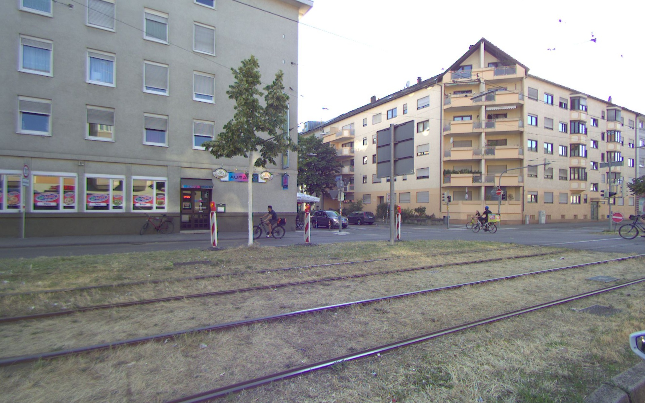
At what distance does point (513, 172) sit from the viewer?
3424 centimetres

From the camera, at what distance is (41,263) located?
714 cm

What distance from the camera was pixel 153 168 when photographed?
707 inches

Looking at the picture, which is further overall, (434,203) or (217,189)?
(434,203)

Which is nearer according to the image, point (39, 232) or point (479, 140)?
point (39, 232)

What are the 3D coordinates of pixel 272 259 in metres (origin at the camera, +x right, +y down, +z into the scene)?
(-1.34, 1.36, 8.47)

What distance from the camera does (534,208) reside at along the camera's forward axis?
3744 centimetres

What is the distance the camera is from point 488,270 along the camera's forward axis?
24.4 feet

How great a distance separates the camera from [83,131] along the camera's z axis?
16.3 metres

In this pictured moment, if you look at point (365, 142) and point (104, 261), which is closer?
point (104, 261)

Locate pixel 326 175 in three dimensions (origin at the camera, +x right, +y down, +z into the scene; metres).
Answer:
(0.17, -4.01, 48.16)

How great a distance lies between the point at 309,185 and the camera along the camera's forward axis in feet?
157

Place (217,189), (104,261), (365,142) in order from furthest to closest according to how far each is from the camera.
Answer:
(365,142) > (217,189) > (104,261)

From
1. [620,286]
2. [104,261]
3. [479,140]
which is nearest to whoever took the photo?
[620,286]

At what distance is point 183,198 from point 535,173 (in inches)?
1452

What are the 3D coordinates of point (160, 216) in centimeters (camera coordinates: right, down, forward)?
(-894, 64, 1793)

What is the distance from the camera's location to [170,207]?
18.3 m

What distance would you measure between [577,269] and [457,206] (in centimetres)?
2926

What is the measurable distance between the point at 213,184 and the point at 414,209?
2797 cm

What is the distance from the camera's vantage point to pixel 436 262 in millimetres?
8365

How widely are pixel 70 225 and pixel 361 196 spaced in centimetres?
3608

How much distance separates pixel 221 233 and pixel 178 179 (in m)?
3.92

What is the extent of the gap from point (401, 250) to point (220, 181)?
13089 mm
